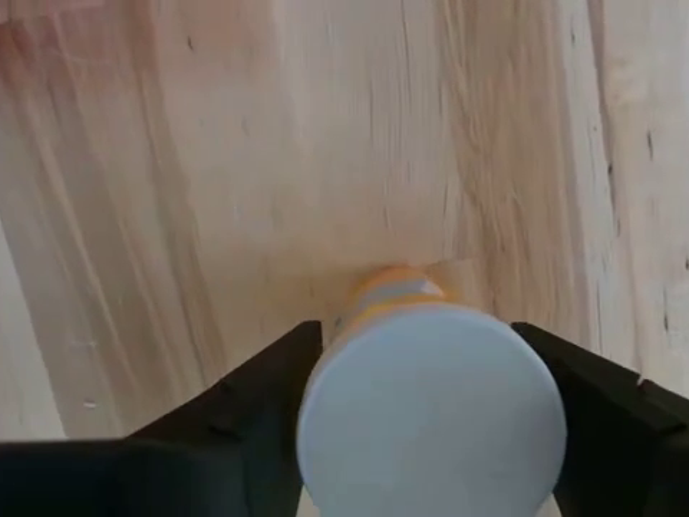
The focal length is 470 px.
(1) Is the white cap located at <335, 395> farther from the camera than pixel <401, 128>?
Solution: no
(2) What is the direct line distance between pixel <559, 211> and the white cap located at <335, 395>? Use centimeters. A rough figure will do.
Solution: 10 cm
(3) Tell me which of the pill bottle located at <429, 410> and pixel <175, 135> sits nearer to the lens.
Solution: the pill bottle located at <429, 410>
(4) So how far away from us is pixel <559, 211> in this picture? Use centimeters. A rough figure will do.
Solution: 14 cm
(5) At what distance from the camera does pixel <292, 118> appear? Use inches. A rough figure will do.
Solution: 5 in
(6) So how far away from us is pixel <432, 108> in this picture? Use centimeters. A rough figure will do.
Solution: 13 cm
